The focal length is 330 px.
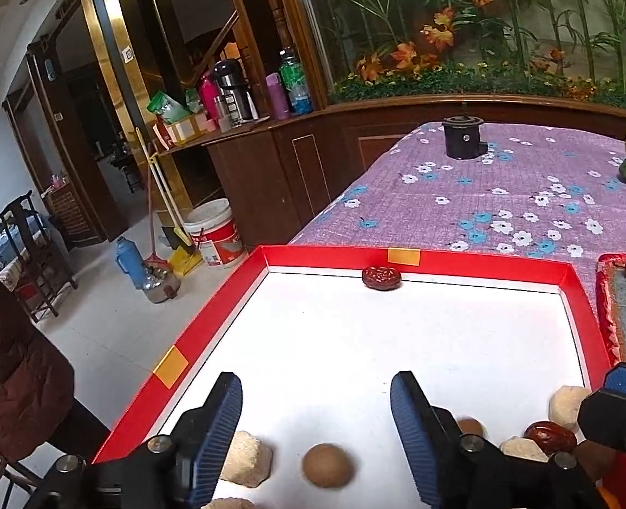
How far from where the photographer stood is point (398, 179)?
1.449ft

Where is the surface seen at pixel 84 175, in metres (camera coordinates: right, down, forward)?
(-2.407, -0.905, 2.884)

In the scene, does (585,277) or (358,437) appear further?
(585,277)

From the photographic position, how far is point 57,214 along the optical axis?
10.680 ft

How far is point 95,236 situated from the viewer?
3.23 m

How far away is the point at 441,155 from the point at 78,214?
3874 millimetres

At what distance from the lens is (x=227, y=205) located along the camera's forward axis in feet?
6.16

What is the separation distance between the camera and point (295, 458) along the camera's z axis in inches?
5.73

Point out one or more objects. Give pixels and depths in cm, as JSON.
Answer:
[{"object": "red-rimmed tray", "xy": [218, 316], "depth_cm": 23.8}]

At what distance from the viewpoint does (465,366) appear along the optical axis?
173 mm

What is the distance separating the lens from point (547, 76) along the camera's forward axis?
3.053 ft

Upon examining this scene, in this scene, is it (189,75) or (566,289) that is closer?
(566,289)

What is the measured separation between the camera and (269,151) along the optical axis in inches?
57.32

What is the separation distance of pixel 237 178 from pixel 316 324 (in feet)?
4.98

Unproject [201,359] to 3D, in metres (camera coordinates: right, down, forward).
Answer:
(-0.078, 0.072, 0.217)

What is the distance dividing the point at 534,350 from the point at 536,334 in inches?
0.56

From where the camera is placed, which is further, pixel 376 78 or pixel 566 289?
pixel 376 78

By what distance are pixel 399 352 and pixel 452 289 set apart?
7.2 centimetres
